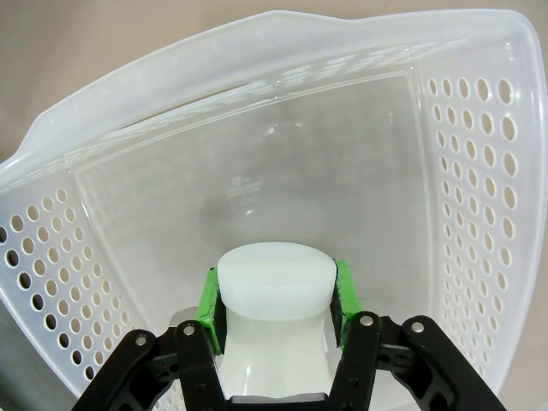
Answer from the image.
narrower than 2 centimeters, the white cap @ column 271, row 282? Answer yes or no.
no
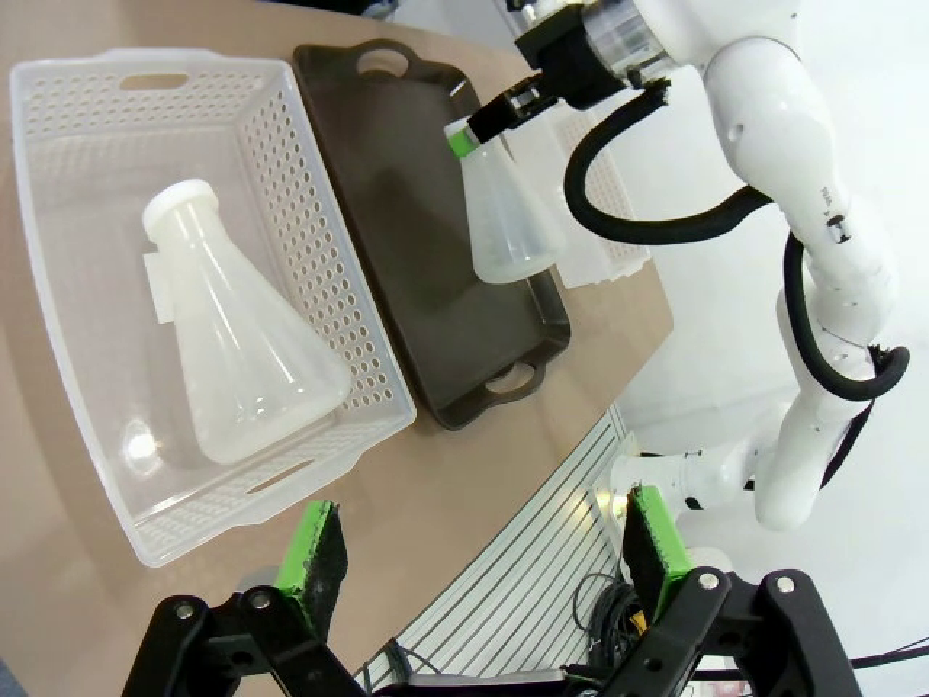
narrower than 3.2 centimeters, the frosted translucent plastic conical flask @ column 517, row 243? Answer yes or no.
no
